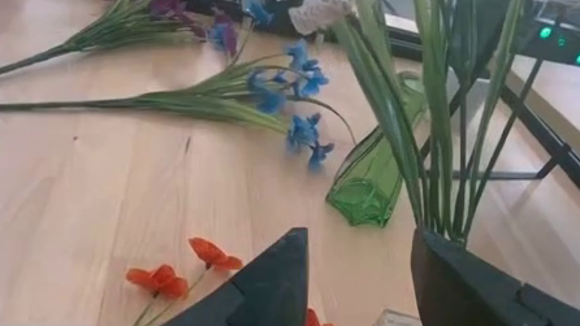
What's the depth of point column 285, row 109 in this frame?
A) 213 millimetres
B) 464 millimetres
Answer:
B)
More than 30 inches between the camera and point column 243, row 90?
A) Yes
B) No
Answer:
B)
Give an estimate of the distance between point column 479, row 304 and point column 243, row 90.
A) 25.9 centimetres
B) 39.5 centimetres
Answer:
B)
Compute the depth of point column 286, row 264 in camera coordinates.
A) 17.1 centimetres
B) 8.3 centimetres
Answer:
B)
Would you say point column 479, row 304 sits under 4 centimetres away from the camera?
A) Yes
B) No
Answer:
B)
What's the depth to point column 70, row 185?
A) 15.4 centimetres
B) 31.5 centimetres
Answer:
B)
